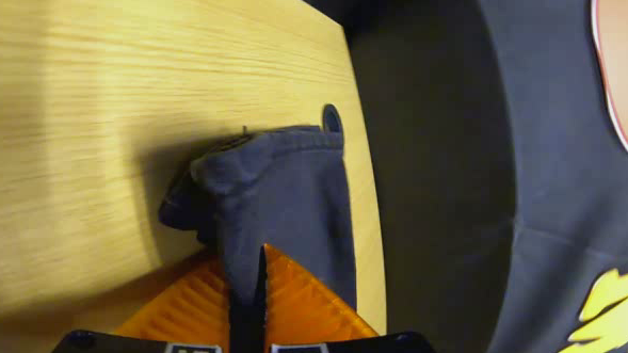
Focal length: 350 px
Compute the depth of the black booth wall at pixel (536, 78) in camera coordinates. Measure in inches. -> The black booth wall at pixel (536, 78) has a depth from the camera of 12.2 inches.
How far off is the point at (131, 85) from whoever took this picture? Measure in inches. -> From the viewpoint of this photo, the point at (131, 85) is 4.3 inches away.
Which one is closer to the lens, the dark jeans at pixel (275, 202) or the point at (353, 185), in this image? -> Of the point at (353, 185) and the dark jeans at pixel (275, 202), the one nearer the lens is the dark jeans at pixel (275, 202).
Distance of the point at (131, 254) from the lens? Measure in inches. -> The camera is separated from the point at (131, 254) by 4.2 inches.
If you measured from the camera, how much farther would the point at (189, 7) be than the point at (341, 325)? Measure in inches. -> The depth offset of the point at (189, 7) relative to the point at (341, 325) is 1.8 inches.
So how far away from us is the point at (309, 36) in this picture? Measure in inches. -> The point at (309, 36) appears at a camera distance of 11.7 inches.
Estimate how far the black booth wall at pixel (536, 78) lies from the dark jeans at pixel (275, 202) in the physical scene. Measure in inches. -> The straight-line distance between the dark jeans at pixel (275, 202) and the black booth wall at pixel (536, 78) is 13.0 inches.
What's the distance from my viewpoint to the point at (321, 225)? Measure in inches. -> From the lens, the point at (321, 225) is about 9.1 inches away.
